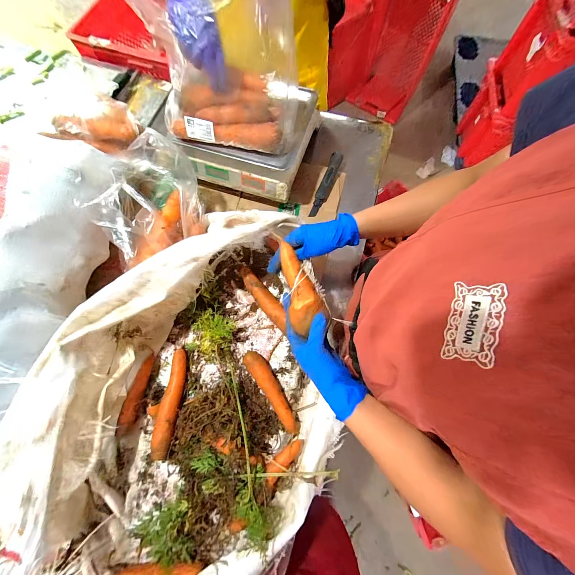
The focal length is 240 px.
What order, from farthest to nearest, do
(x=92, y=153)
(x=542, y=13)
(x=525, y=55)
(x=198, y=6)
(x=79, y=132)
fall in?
(x=525, y=55) > (x=542, y=13) > (x=79, y=132) > (x=92, y=153) > (x=198, y=6)

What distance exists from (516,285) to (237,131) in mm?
532

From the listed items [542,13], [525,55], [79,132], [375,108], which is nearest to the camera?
[79,132]

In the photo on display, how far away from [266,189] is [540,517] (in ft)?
1.93

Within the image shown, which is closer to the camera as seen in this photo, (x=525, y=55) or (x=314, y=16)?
(x=314, y=16)

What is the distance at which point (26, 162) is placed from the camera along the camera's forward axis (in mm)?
431

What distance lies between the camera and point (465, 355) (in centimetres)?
17.6

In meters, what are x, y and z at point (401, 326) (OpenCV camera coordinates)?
(0.112, 0.039, 0.237)

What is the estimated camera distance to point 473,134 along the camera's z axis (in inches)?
50.43

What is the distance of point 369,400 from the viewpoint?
340mm

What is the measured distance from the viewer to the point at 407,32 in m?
1.35

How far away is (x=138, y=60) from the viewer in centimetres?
75.6

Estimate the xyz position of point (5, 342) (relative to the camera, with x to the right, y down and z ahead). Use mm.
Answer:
(-437, 85, 374)

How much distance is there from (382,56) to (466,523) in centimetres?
208.2

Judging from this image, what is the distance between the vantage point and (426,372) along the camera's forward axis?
0.655 feet

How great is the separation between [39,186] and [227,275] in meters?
0.36

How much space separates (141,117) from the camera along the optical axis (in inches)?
28.16

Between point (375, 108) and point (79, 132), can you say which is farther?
point (375, 108)

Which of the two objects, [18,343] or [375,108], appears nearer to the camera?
[18,343]

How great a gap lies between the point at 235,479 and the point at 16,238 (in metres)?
0.54

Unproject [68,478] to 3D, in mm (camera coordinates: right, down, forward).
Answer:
(-328, 285, 361)

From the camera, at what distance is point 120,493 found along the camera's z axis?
16.58 inches

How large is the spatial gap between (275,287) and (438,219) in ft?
1.19
